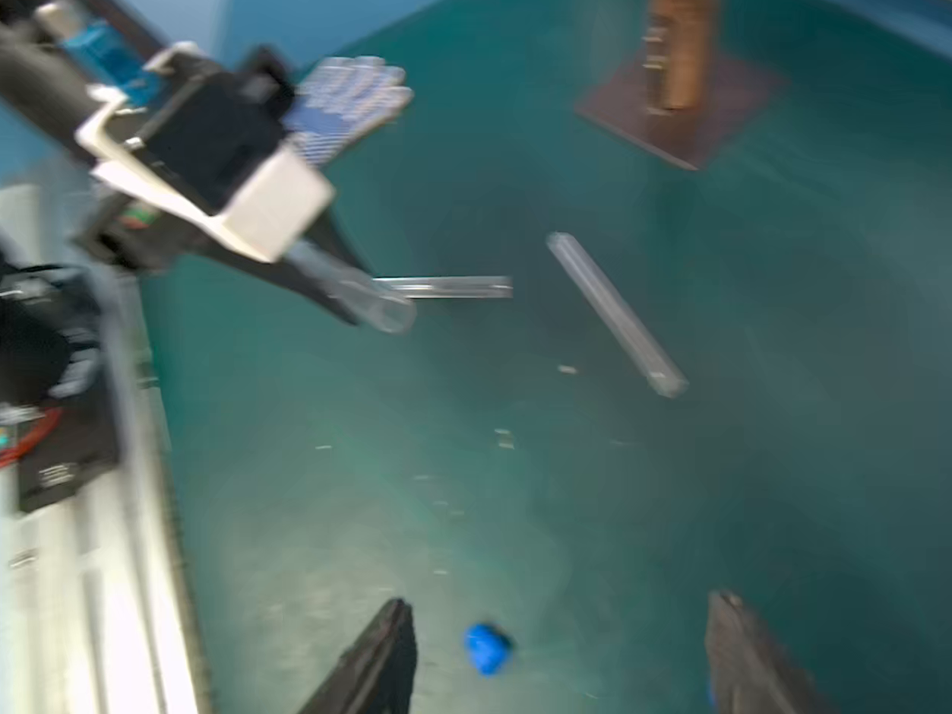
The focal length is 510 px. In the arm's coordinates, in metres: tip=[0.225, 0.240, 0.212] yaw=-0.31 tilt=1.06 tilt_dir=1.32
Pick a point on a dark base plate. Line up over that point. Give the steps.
Dark base plate: pixel (683, 137)
Going straight down, the gripper lands at: (589, 683)
Offset right in the image ~ 0.097 m
Offset up in the image ~ 0.387 m
Image right, in the arm's axes = (cos(yaw), sin(yaw)) = (cos(-0.31), sin(-0.31)) = (0.952, -0.305)
Image up, in the arm's axes = (-sin(yaw), cos(yaw)) = (0.305, 0.952)
Move = offset right * image right + offset up * image up = 0.097 * (0.952, -0.305) + 0.387 * (0.305, 0.952) = (0.210, 0.339) m
New position = tip + move = (0.225, 0.240) + (0.210, 0.339) = (0.435, 0.579) m
Length of the move = sqrt(0.210**2 + 0.339**2) = 0.399 m
Lined up before the move (within 0.02 m)? 0.399 >= 0.02, so no
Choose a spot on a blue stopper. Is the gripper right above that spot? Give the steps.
Blue stopper: pixel (485, 644)
Going straight down, the gripper lands at: (589, 683)
Offset right in the image ~ -0.055 m
Offset up in the image ~ 0.016 m
Image right, in the arm's axes = (cos(yaw), sin(yaw)) = (cos(-0.31), sin(-0.31)) = (0.952, -0.305)
Image up, in the arm's axes = (-sin(yaw), cos(yaw)) = (0.305, 0.952)
Move = offset right * image right + offset up * image up = -0.055 * (0.952, -0.305) + 0.016 * (0.305, 0.952) = (-0.047, 0.032) m
New position = tip + move = (0.225, 0.240) + (-0.047, 0.032) = (0.178, 0.272) m
Length of the move = sqrt((-0.047)**2 + 0.032**2) = 0.057 m
Lined up (within 0.02 m)? 0.057 >= 0.02, so no
